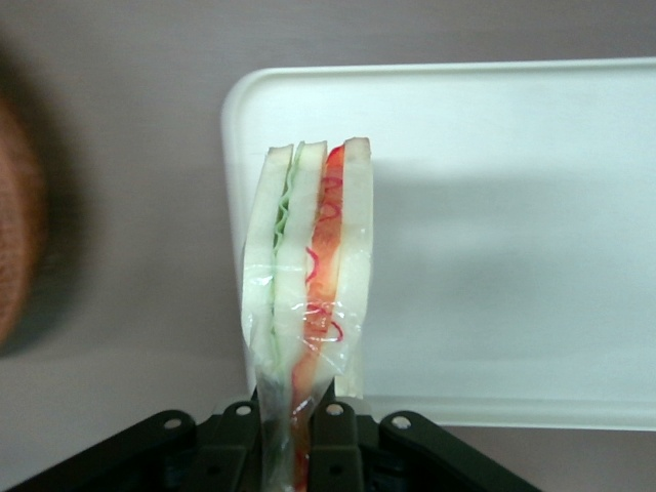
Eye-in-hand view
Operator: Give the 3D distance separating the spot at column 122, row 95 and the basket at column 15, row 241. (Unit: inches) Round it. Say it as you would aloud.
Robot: four inches
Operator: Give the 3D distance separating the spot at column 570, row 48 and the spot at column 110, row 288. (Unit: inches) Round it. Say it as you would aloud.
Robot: fourteen inches
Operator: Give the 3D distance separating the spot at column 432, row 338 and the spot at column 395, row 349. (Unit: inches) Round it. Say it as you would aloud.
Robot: one inch
